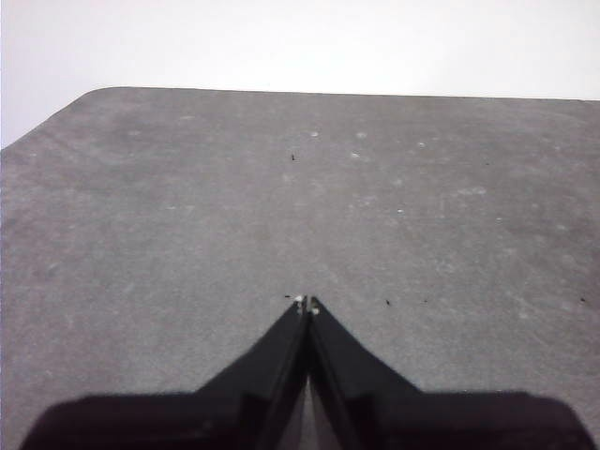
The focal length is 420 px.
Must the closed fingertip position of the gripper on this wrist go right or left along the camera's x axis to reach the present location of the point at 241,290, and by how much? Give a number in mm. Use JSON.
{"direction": "left", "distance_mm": 49}

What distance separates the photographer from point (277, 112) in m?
0.662

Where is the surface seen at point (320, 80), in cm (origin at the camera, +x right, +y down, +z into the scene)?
(2.3, -25.5, 74.7)

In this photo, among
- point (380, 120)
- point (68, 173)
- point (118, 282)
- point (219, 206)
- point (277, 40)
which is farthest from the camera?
point (277, 40)

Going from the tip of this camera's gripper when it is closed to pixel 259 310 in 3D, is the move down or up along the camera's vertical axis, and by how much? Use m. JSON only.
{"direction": "down", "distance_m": 0.033}

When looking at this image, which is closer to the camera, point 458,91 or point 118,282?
point 118,282

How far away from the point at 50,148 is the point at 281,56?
1.281ft

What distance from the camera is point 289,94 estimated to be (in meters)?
0.748

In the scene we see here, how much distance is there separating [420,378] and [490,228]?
0.198 m

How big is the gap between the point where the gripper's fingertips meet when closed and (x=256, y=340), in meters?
0.154

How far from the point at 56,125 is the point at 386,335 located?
543mm

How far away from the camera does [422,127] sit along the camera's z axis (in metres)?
0.628

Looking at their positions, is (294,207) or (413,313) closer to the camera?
(413,313)

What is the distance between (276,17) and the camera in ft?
2.280

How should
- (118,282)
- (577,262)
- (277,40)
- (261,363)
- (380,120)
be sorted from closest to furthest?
(261,363)
(118,282)
(577,262)
(380,120)
(277,40)

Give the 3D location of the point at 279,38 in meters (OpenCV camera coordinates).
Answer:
(-0.045, -0.311, 0.712)

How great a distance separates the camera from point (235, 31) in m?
0.706

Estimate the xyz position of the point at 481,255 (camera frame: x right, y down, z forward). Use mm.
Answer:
(148, 25, 362)

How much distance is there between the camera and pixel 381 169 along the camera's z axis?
501mm

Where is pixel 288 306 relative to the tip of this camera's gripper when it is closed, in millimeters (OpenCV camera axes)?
(-13, 31, 172)

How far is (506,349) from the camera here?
277 mm

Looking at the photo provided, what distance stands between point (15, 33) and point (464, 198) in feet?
2.472

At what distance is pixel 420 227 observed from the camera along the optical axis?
0.397 metres

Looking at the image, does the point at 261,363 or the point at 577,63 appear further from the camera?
the point at 577,63

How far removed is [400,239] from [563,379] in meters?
0.162

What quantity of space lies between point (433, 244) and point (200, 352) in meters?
0.217

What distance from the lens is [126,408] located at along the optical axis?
5.5cm
